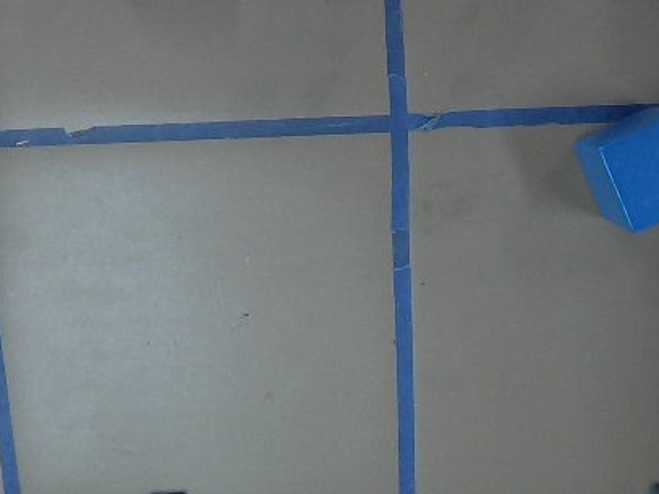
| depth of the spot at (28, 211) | 0.446 m |
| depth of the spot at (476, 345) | 0.448 m |
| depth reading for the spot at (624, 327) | 0.441 m |
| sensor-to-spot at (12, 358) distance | 0.463 m |
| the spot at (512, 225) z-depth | 0.433 m |
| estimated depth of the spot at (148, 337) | 0.457 m |
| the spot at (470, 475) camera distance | 0.464 m |
